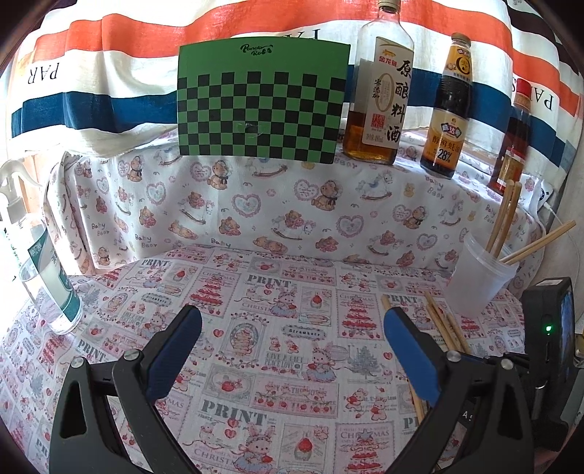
**what is distance of point <182, 344> to the camera**
approximately 8 cm

**i need the depth for point <167, 406>**
approximately 13 cm

**Is distance camera to point <339, 325> smaller than 10 cm? (Y/N)**
N

**I want to know how far point <339, 325> is from point <167, 406>.**
approximately 19 cm

**Compute the depth of point <260, 76> in camera coordinates.**
approximately 17 cm

**Distance of point <160, 219> from the lens?**
approximately 29 cm

**Which is at less depth: point <331, 251> or point <222, 430>?**
point <222, 430>

**Based on this photo, what's the distance between point <331, 251> and point <260, 76>?**
approximately 24 cm

